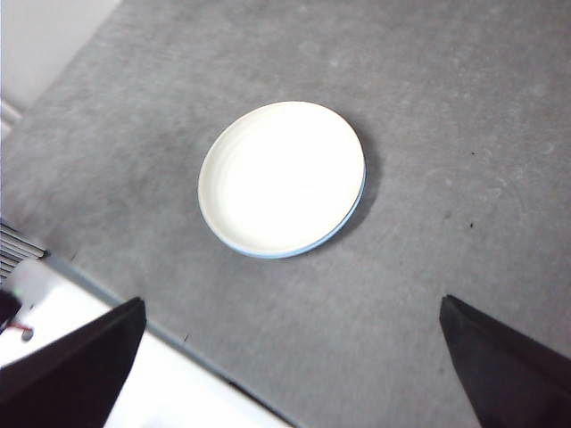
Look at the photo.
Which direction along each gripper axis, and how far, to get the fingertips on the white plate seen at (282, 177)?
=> left by 13 millimeters, down by 66 millimeters and forward by 370 millimeters
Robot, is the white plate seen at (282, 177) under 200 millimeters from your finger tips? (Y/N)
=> N
